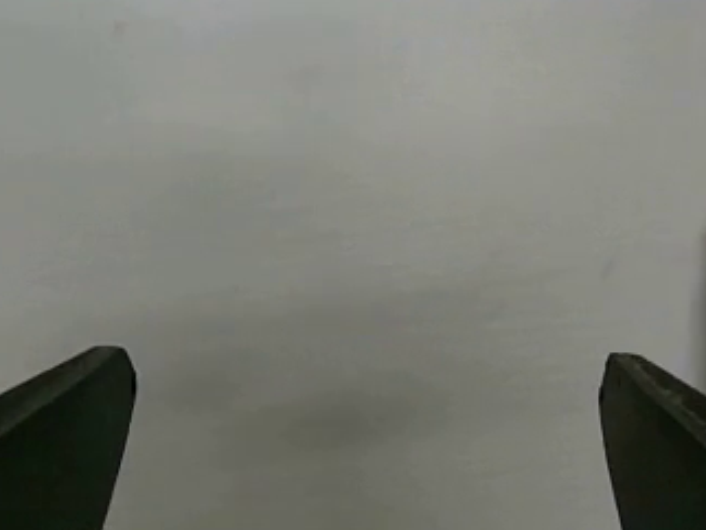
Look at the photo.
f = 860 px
### Report the point-to-point distance between point (191, 5) and point (702, 522). In m, please. Roughly is fine.
0.21

### what depth is point (207, 305) at
In m, please. Roughly is fine.
0.27

### Point (702, 522) is how far from the camera (m)? Roughly is fine.
0.10

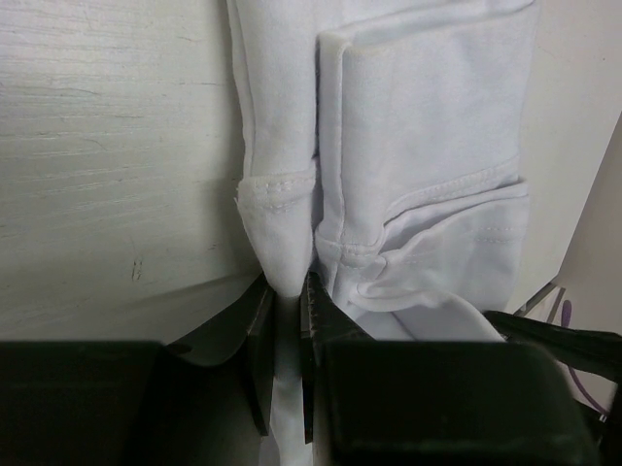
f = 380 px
### Report the point-to-point distance between point (25, 242) and point (253, 179). In m, please. Roughly is fine.
0.06

### what depth is point (253, 179) at
In m, please. Roughly is fine.
0.11

### Point (49, 229) is how far from the camera (m)? Roughly is fine.
0.09

